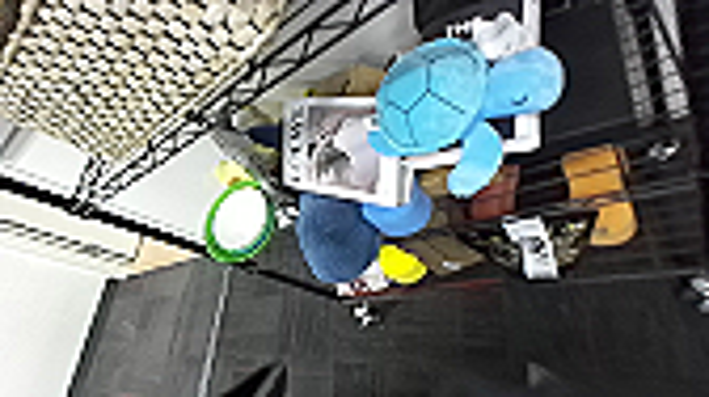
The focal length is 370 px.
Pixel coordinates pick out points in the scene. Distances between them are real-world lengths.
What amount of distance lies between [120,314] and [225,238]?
2441 mm

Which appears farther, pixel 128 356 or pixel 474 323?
pixel 128 356

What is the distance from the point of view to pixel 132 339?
2.446 m

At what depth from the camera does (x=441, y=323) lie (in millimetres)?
1186

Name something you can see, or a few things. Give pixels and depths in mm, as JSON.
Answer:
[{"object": "blue turtle plush", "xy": [449, 95], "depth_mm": 389}]

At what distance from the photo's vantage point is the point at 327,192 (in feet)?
2.193

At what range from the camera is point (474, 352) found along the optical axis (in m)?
1.083

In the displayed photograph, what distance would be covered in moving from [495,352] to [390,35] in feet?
2.953

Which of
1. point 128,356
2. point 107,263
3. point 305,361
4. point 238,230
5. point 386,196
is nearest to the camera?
point 386,196

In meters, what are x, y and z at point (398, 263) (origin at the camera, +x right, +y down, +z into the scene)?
(0.143, 0.162, 0.965)

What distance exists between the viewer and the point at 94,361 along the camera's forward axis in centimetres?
268.7

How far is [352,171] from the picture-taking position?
24.59 inches

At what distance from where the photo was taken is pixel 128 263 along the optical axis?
295.9cm

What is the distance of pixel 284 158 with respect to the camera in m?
0.735

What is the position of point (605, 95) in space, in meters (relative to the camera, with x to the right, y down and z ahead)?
(0.334, -0.137, 0.468)

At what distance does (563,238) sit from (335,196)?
434 mm

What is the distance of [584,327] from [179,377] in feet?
6.268
